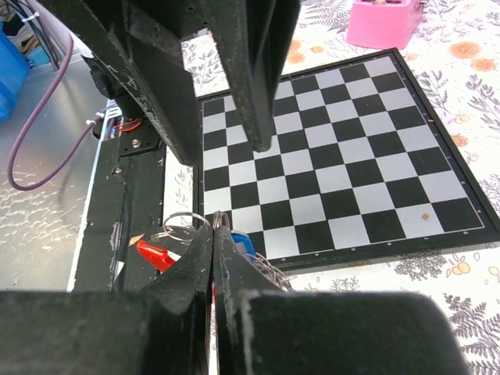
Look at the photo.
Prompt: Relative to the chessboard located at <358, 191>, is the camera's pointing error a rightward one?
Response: no

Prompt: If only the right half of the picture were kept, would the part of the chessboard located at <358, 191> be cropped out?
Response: no

